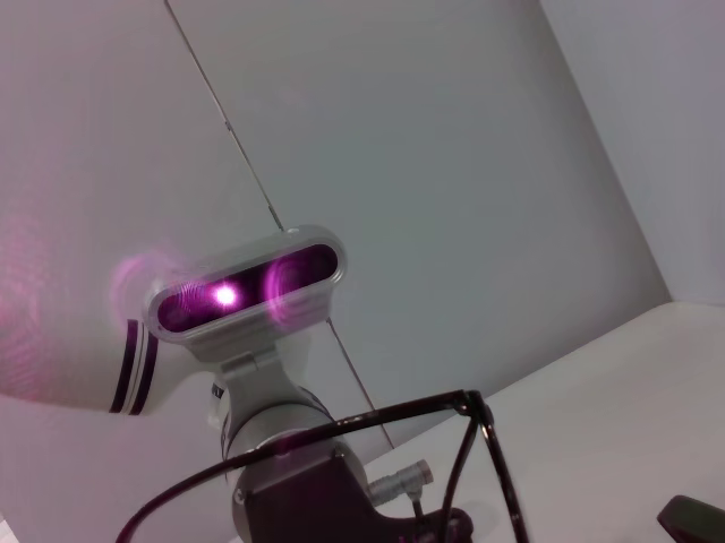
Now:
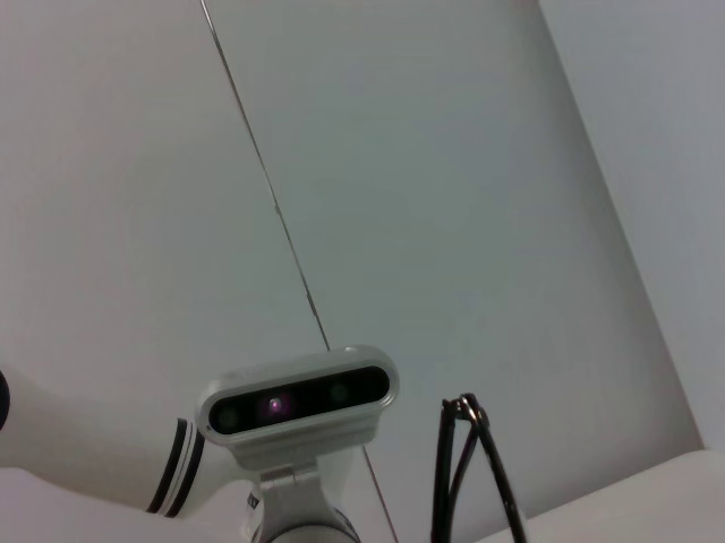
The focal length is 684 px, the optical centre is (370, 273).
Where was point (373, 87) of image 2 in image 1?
out of view
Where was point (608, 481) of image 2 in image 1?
[582, 346]
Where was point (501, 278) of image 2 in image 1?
[459, 158]
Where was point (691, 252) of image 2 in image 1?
[647, 107]
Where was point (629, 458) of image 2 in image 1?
[600, 322]
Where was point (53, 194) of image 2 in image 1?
out of view
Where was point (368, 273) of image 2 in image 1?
[322, 167]
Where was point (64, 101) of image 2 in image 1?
out of view
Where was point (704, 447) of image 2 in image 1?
[672, 299]
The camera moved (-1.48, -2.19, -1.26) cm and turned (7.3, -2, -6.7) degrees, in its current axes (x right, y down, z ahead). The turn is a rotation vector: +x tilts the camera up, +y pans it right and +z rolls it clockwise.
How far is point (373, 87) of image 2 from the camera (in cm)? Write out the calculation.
Match in image 1: out of view, so can't triangulate
Depth ~ 73.0 cm
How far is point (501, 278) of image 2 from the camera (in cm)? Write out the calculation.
Match in image 1: (459, 158)
Lens distortion: small
With the camera's turn undone = (459, 158) rotated by (-7.3, 2, 6.7) degrees = (490, 258)
Disparity in y = 258 - 278 = -20 px
Pixels from centre = 258 - 273 = -15 px
Depth = (focal length * move down - pixels from centre * move ahead) / disparity = (684 * (-2.19) - (-15) * (-1.26)) / (-20) = (-1497.96 - 18.9) / (-20) = -1516.86 / (-20) = 75.8 cm
